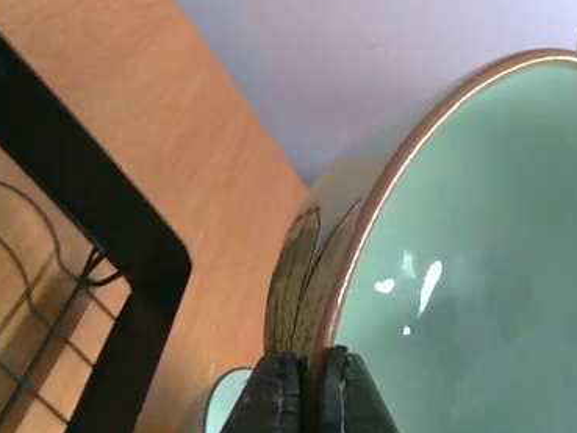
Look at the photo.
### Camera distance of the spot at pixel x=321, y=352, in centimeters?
~8.9cm

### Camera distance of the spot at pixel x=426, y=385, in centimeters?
~16.2cm

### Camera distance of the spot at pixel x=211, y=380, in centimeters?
~45.3cm

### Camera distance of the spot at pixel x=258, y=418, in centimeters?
~7.4cm

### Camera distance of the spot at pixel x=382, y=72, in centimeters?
~74.4cm

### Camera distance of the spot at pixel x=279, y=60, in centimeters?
~74.7cm

